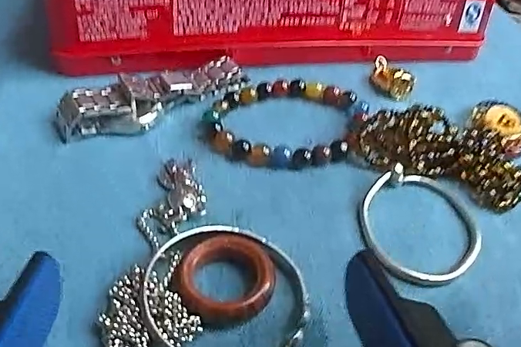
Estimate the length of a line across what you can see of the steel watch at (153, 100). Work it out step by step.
True span ~ 8.1 cm
Opposite edges: (54, 118), (234, 86)
Span in pixels = sqrt((234 - 54)**2 + (118 - 86)**2) = 183 px
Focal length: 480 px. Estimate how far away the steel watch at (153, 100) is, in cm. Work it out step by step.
Depth = focal length * true span / span in pixels = 480 * 8.1 / 183 = 21.2 cm
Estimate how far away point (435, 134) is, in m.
0.176
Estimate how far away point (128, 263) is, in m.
0.142
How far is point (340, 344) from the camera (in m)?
0.121
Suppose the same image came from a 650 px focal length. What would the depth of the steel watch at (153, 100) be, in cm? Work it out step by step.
Depth = focal length * true span / span in pixels = 650 * 8.1 / 183 = 28.8 cm
